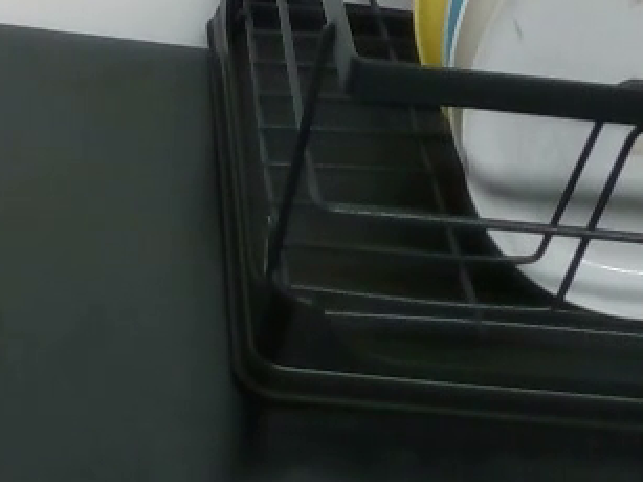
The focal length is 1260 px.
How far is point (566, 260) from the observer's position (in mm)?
513

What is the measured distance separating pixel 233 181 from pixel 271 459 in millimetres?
164

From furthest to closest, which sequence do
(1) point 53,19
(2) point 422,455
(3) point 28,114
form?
(1) point 53,19 → (3) point 28,114 → (2) point 422,455

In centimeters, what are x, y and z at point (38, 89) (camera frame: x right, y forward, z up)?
(-14.2, 63.5, 7.7)

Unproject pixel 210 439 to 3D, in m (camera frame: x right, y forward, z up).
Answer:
(-0.039, 0.447, -0.071)

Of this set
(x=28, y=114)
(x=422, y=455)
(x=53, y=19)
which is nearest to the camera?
(x=422, y=455)

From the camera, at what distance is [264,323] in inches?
18.42

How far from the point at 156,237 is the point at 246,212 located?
0.146 ft

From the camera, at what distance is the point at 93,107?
629 millimetres

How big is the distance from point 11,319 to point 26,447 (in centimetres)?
7.2

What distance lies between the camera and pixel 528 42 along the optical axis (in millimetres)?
485

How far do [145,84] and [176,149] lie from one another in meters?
0.065

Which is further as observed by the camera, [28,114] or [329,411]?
[28,114]

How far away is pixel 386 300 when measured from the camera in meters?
0.466

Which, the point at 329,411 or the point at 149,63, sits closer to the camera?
the point at 329,411

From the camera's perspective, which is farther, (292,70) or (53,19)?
(53,19)

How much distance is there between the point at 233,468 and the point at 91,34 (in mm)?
370

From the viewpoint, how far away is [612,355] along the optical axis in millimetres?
501

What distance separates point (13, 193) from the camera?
554 mm

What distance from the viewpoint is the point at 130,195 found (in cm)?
57.0

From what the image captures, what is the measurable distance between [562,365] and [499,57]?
0.118 m

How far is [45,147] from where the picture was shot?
1.939 feet

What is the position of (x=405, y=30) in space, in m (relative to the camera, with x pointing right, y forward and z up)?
(0.045, 0.720, 0.115)
